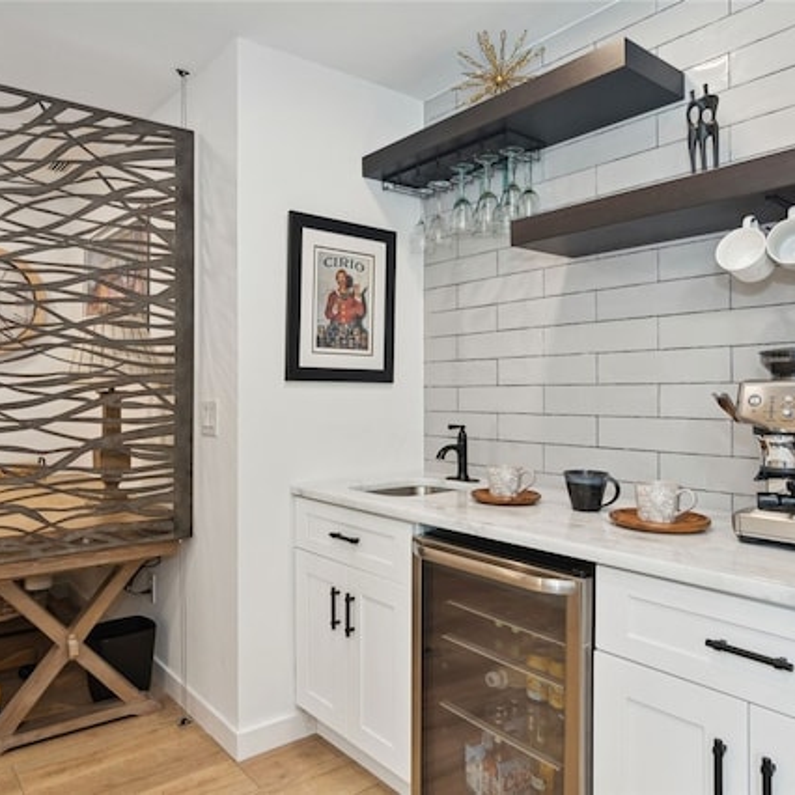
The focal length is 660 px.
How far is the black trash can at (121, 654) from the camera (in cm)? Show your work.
Opposite edges: (114, 618), (114, 698)
Actual size ≈ 33.0 cm
Apparent size = 698 - 618 = 80 px
Depth = focal length · actual size / apparent size = 660 · 33.0 / 80 = 272.2 cm
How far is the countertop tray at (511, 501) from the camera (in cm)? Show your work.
Opposite edges: (471, 496), (541, 498)
Actual size ≈ 20.9 cm
Apparent size = √((541 - 471)² + (498 - 496)²) = 70 px
Depth = focal length · actual size / apparent size = 660 · 20.9 / 70 = 197.1 cm
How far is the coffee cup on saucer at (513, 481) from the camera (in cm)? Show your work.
Opposite edges: (487, 481), (534, 481)
Actual size ≈ 14.2 cm
Apparent size = 534 - 487 = 47 px
Depth = focal length · actual size / apparent size = 660 · 14.2 / 47 = 199.4 cm
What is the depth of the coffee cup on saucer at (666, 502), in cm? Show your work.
Opposite edges: (635, 502), (697, 502)
Actual size ≈ 14.8 cm
Apparent size = 697 - 635 = 62 px
Depth = focal length · actual size / apparent size = 660 · 14.8 / 62 = 157.5 cm
